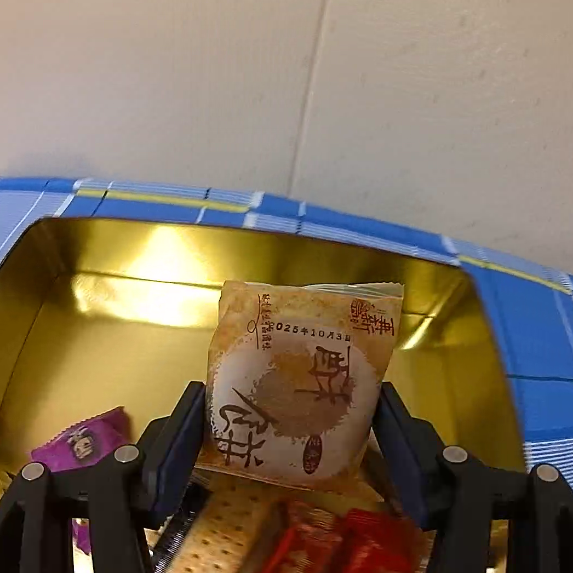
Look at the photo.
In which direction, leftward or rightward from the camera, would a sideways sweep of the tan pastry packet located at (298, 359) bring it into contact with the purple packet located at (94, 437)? Leftward
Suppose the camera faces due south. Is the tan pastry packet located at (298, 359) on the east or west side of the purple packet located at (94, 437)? West
